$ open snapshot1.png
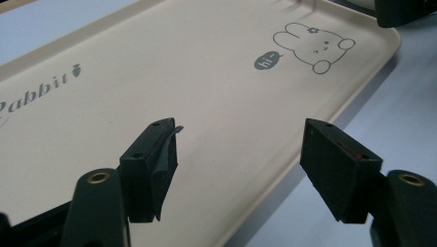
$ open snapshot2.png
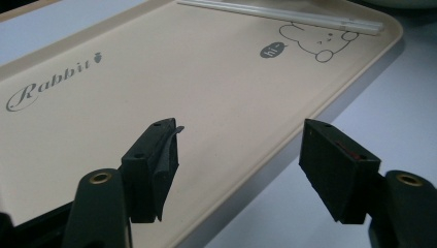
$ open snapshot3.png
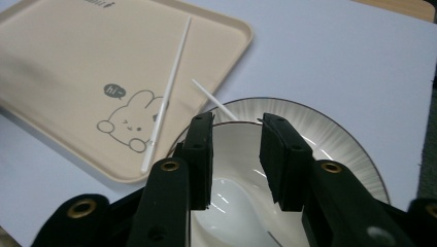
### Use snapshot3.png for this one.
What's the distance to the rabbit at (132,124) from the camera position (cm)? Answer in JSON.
{"result_cm": 25.1}

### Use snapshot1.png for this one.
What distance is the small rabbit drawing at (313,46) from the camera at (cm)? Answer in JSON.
{"result_cm": 26.6}

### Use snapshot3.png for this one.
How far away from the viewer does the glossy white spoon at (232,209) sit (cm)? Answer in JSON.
{"result_cm": 19.0}

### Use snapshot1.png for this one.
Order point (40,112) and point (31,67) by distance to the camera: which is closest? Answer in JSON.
{"result": "point (40,112)"}

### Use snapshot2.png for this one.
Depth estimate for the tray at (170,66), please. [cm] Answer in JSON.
{"result_cm": 27.7}

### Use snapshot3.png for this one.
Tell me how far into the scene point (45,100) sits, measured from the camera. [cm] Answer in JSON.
{"result_cm": 27.2}

